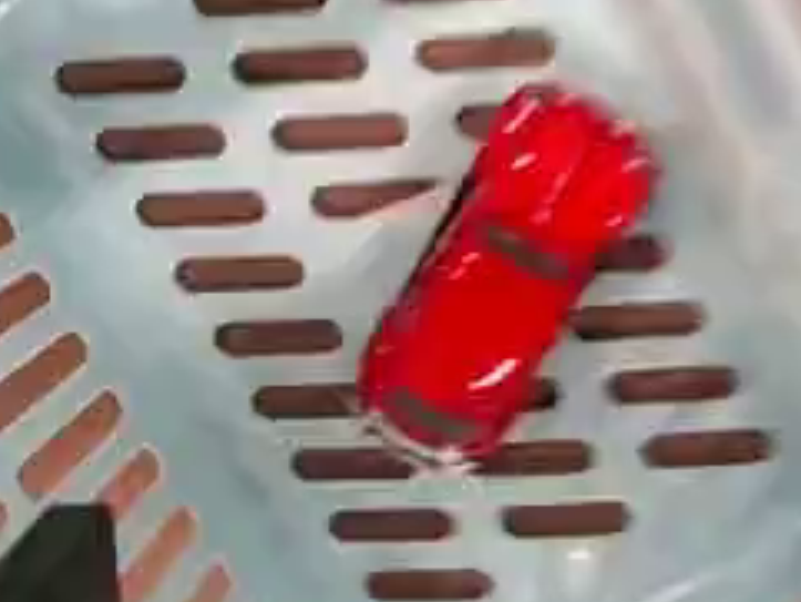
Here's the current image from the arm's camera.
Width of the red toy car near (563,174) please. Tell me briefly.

The real-world width of the red toy car near (563,174) is close to 39 millimeters.

